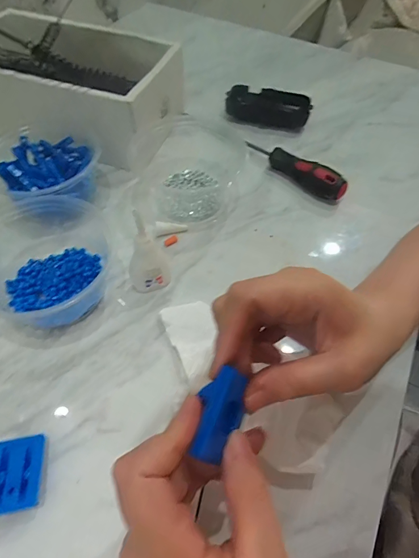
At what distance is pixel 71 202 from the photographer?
35.2 cm

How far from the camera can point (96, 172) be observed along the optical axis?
40.4cm

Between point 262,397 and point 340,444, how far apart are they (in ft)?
0.38

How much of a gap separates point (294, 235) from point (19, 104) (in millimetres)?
331

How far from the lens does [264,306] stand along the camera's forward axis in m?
0.18

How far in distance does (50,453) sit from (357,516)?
0.697 ft

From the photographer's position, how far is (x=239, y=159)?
416mm

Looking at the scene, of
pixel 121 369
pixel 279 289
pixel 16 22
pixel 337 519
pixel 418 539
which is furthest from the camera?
pixel 16 22

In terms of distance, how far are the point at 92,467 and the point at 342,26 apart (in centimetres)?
116.0

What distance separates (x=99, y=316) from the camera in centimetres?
30.4

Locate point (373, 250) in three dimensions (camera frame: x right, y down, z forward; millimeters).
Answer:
(170, -30, 359)

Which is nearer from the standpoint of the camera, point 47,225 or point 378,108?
point 47,225

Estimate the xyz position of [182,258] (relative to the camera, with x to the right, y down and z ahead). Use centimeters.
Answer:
(-2.6, -2.0, 34.0)

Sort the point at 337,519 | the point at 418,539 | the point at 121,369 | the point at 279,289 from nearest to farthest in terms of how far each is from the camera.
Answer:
1. the point at 279,289
2. the point at 337,519
3. the point at 121,369
4. the point at 418,539

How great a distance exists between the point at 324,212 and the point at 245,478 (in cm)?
29.7

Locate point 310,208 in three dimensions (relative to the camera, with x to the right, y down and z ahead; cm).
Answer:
(11.1, -7.8, 38.1)

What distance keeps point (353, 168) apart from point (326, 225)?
0.352 ft

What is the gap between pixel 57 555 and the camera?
0.695ft

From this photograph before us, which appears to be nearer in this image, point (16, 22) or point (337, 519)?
point (337, 519)

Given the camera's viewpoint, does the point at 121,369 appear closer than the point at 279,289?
No

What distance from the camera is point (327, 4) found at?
0.82 metres

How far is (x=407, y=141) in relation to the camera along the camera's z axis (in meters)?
0.46

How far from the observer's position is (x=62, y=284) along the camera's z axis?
306 millimetres
